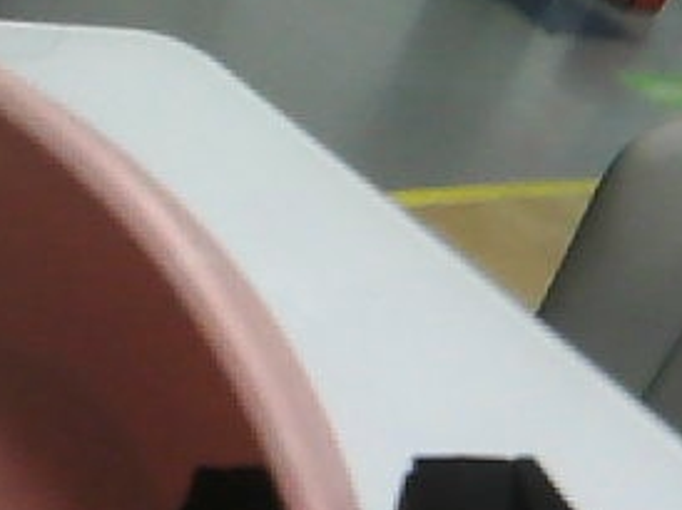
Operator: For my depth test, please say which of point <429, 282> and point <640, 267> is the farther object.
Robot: point <640, 267>
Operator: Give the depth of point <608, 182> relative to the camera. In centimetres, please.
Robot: 107.3 centimeters
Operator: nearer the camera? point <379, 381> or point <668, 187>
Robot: point <379, 381>
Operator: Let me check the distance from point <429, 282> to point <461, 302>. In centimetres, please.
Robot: 2.1 centimeters
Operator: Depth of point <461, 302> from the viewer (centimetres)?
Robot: 67.7 centimeters
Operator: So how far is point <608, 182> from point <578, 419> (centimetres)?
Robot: 49.2 centimeters
